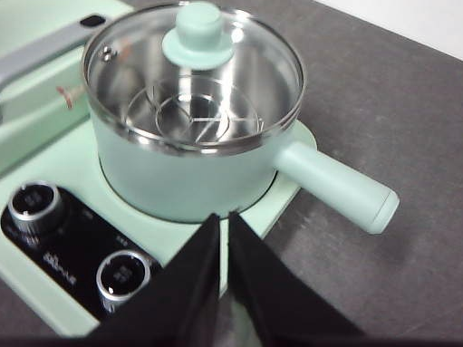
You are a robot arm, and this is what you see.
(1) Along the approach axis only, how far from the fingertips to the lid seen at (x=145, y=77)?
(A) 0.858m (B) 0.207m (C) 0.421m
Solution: (B) 0.207m
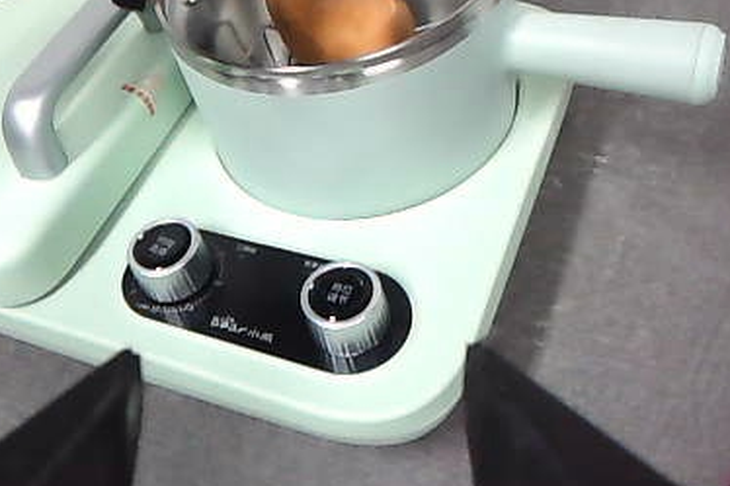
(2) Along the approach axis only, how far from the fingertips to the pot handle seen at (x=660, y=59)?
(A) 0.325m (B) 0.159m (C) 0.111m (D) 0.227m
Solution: (D) 0.227m
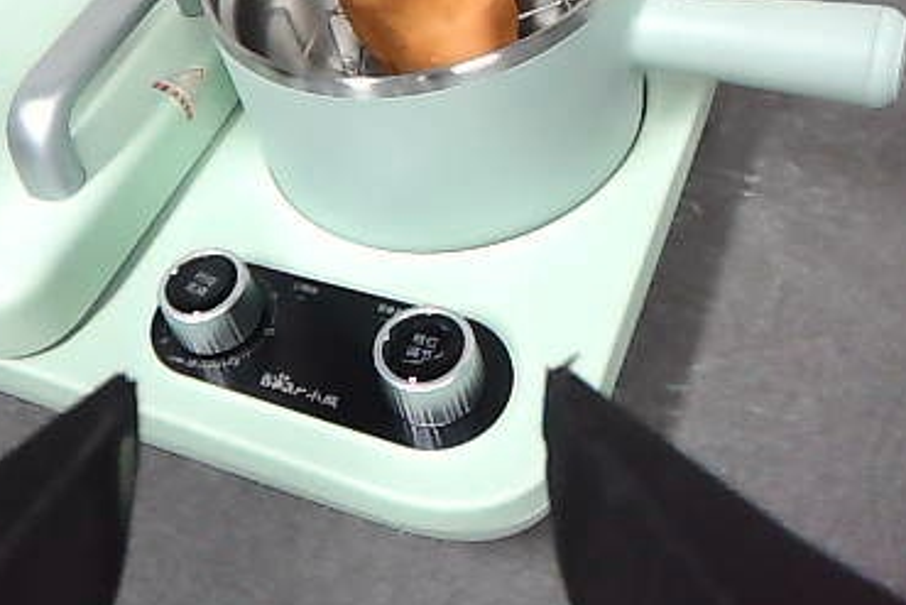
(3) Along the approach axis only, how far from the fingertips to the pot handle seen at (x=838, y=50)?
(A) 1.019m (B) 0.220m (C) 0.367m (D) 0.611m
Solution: (B) 0.220m
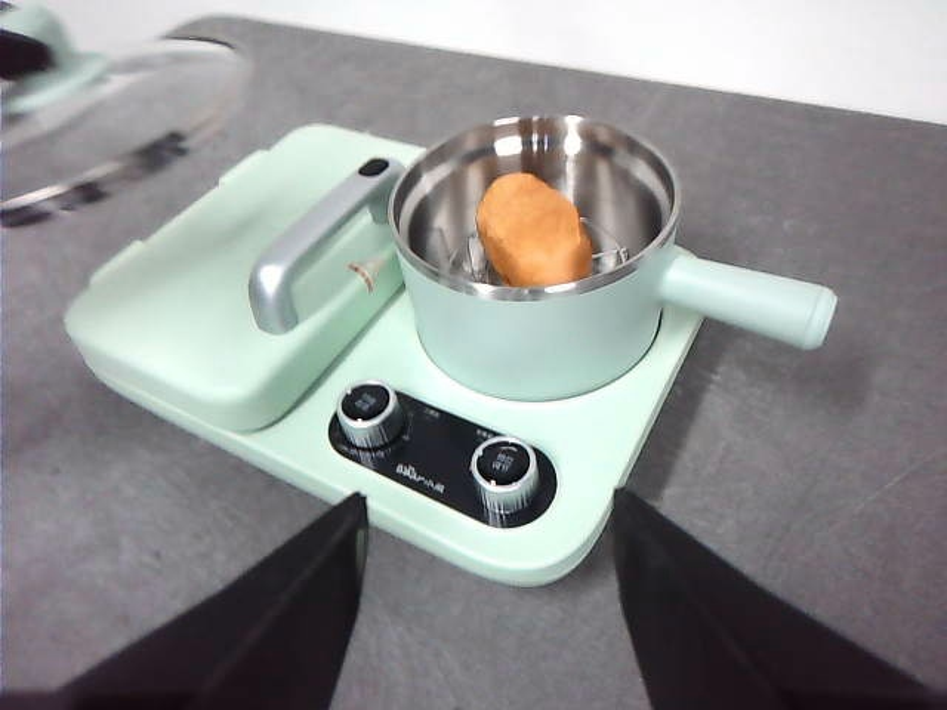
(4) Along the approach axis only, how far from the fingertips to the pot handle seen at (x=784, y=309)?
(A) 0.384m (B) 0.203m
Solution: (B) 0.203m
